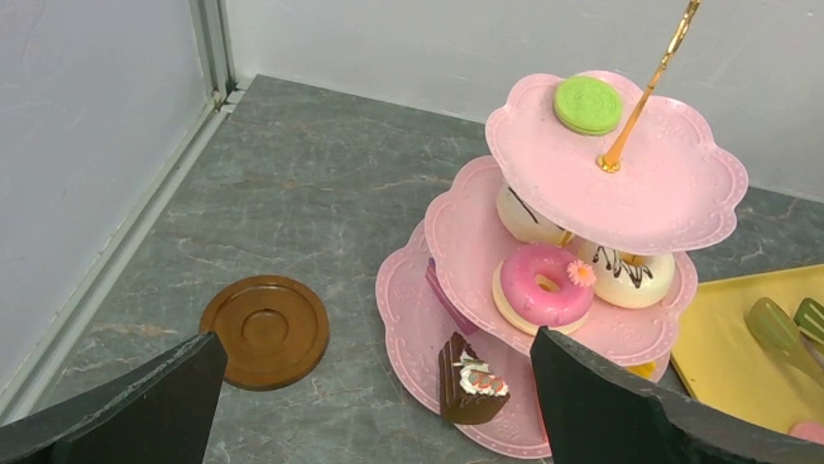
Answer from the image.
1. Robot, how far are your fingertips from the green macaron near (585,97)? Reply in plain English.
About 11.0in.
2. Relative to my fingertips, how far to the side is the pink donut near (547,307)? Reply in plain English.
Close to 4.3in right.
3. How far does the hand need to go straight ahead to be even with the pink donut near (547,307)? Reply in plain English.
5.2in in the pointing direction.
